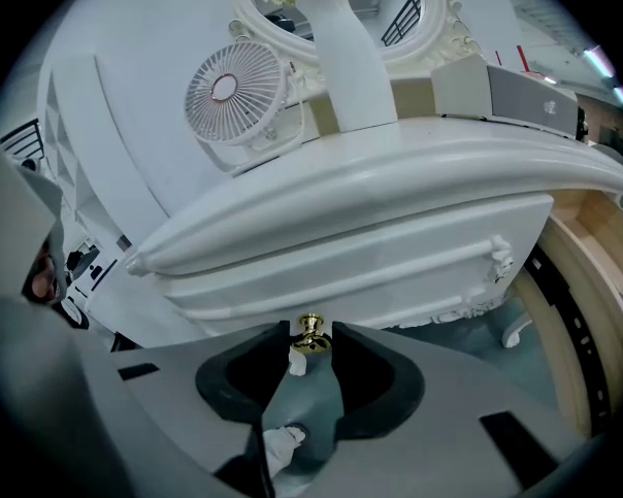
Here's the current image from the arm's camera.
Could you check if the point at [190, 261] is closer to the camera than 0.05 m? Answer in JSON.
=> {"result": false}
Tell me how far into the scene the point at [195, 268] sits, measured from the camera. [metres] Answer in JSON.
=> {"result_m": 0.105}
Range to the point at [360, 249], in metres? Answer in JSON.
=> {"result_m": 0.094}
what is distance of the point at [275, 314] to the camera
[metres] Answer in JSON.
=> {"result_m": 0.108}
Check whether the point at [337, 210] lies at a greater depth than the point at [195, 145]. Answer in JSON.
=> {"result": false}
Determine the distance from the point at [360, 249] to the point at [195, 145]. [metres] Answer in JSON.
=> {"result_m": 0.640}
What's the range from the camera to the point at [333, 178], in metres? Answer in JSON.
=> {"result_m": 0.061}
